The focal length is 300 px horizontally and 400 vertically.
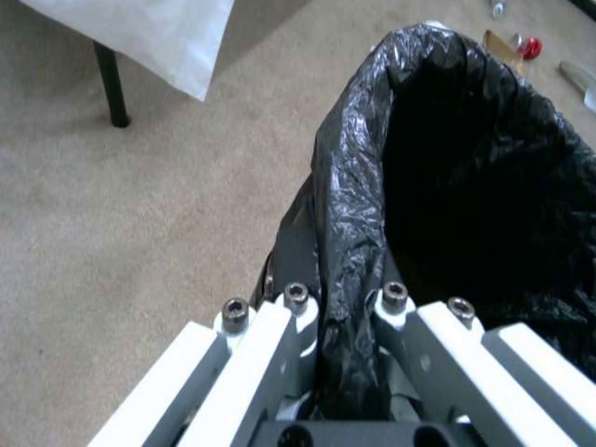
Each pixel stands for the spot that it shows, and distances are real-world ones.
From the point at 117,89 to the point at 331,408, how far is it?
1.787ft

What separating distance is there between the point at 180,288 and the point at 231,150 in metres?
0.23

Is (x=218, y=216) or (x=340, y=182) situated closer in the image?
(x=340, y=182)

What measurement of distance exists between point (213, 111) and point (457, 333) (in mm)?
611

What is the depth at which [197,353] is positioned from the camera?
0.242 feet

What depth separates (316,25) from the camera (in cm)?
83.2

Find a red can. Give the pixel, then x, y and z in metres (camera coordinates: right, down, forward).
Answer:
(529, 46), at (0.845, -0.470, 1.100)

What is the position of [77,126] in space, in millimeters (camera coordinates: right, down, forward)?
(-373, -119, 514)

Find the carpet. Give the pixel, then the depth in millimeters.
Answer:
[123, 205], 485 millimeters

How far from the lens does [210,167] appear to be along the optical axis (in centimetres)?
56.1

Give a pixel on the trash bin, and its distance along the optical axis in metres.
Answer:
(472,205), 0.226 metres

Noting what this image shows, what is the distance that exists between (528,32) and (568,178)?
142.7 centimetres

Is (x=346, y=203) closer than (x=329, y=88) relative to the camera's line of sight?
Yes

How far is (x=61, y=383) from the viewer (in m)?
0.37

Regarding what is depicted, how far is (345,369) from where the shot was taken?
8.4cm

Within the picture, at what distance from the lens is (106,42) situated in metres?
0.34

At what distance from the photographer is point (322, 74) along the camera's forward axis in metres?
0.76

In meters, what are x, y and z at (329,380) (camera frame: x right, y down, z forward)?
(0.009, 0.034, 0.086)

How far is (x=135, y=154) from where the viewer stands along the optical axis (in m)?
0.53

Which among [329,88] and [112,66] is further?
[329,88]
